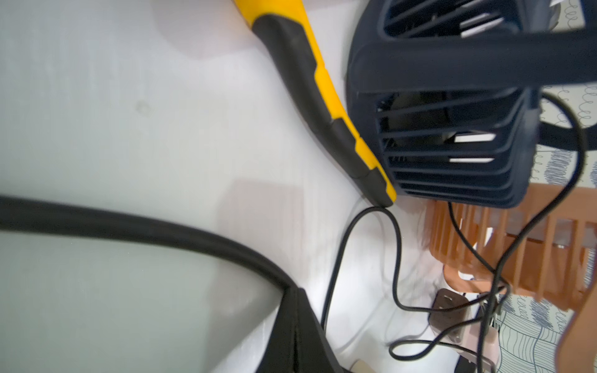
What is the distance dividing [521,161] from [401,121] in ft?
0.205

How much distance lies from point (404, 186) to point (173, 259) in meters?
0.120

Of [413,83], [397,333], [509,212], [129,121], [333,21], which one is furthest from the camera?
[397,333]

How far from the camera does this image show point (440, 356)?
0.251m

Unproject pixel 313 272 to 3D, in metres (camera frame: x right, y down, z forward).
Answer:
(0.010, 0.044, 0.110)

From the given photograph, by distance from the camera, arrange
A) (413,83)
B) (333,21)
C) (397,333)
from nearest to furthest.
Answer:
(413,83) < (333,21) < (397,333)

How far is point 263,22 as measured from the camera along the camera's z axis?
69mm

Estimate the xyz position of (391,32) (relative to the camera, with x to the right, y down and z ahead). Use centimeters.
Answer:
(4.5, -6.5, 9.7)

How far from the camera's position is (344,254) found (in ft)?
0.411

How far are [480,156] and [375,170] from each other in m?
0.044

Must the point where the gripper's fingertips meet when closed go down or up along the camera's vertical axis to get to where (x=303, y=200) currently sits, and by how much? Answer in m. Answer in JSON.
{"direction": "up", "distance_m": 0.042}

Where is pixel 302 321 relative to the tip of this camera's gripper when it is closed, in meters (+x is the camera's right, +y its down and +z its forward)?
(0.003, -0.005, -0.022)

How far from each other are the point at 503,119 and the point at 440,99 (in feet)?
0.079

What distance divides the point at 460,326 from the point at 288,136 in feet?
0.821

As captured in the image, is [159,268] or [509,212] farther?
[509,212]

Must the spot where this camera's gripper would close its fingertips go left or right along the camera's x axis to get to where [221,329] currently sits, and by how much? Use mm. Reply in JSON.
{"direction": "left", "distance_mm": 29}

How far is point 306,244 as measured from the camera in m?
0.105

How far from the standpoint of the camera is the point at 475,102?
0.266 feet

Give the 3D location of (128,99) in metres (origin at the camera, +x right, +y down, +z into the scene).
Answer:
(-0.045, -0.021, 0.057)

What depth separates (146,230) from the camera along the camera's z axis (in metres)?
0.061

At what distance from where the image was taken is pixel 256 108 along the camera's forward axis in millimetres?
81

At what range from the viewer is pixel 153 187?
0.206 feet

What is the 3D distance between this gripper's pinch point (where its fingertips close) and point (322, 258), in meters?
0.026

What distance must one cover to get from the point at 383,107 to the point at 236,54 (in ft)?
0.229

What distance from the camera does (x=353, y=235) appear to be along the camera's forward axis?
0.421ft
